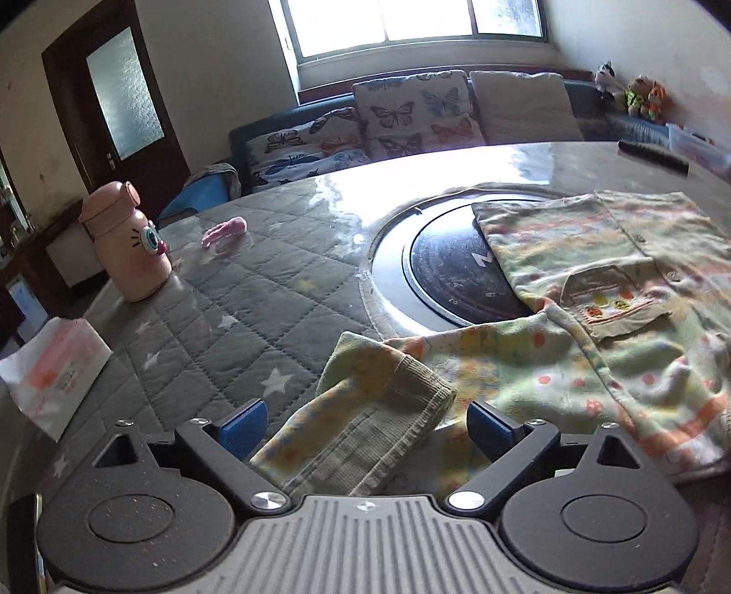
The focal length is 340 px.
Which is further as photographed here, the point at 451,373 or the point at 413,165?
the point at 413,165

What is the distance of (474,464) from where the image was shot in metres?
0.14

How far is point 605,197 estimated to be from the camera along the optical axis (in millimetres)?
323

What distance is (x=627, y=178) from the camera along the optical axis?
373mm

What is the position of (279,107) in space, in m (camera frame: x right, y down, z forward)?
(-0.514, -1.226, 1.625)

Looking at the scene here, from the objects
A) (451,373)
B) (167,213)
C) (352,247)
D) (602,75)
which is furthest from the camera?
(602,75)

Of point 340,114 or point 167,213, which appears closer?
point 167,213

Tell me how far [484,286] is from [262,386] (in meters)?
0.19

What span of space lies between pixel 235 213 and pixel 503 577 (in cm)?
57.3

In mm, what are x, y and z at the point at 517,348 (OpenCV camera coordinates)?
(93, 17, 197)

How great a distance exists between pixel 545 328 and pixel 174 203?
1.48m

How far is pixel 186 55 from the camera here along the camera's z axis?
129.2 cm

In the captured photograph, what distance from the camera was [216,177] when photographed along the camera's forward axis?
4.653 ft

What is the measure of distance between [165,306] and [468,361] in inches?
12.88

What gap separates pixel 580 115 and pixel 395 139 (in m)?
1.21

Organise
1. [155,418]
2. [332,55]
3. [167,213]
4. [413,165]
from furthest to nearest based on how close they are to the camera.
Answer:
[332,55]
[167,213]
[413,165]
[155,418]

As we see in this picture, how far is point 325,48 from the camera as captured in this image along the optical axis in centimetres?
194.8

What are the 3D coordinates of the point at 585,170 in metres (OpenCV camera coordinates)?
(0.336, -0.233, 0.408)

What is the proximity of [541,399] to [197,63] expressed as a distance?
7.264 ft

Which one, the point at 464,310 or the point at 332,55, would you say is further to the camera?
the point at 332,55

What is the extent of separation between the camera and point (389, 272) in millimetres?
301

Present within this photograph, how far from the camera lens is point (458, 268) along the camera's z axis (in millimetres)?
288

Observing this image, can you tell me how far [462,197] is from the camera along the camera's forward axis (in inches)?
15.41
